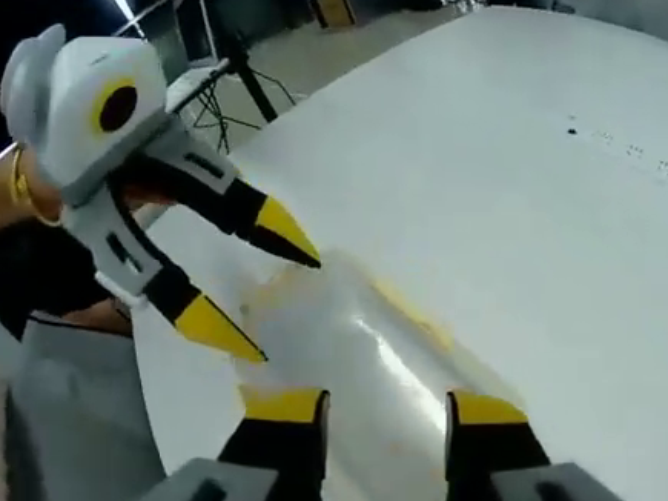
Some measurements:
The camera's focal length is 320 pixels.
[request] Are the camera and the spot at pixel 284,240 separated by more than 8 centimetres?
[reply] Yes.
